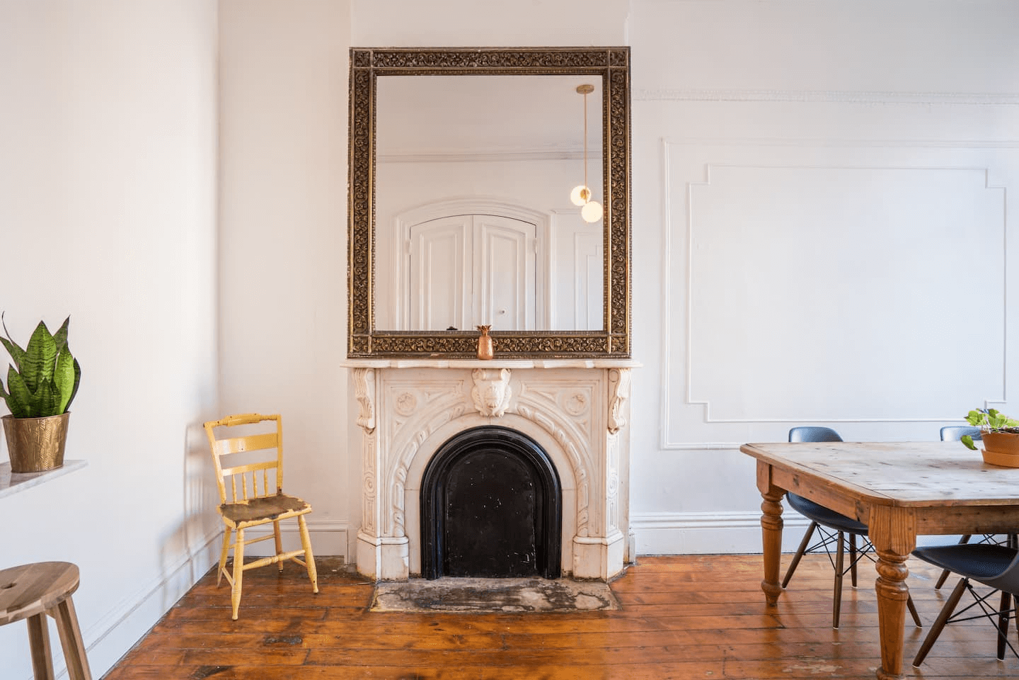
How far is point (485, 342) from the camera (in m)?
3.314
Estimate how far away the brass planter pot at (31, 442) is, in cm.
172.7
